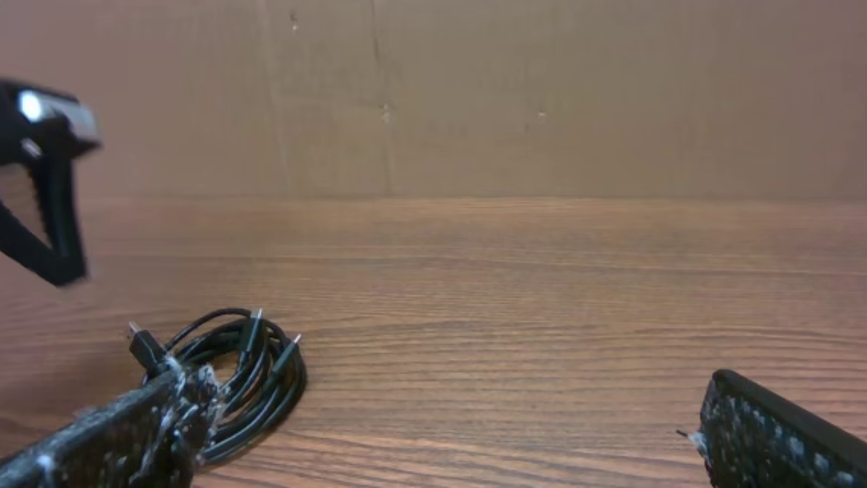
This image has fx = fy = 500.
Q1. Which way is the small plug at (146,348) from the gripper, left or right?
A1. left

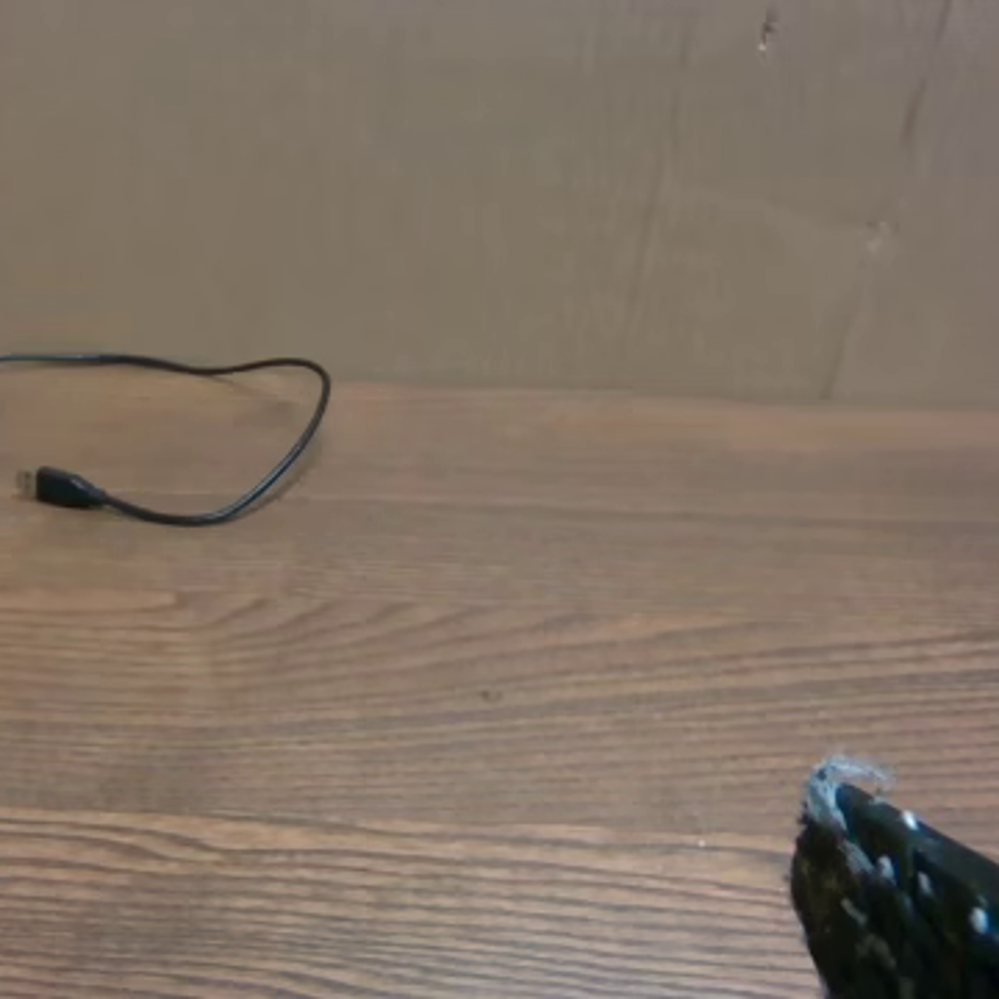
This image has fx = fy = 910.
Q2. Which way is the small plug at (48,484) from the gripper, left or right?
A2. left

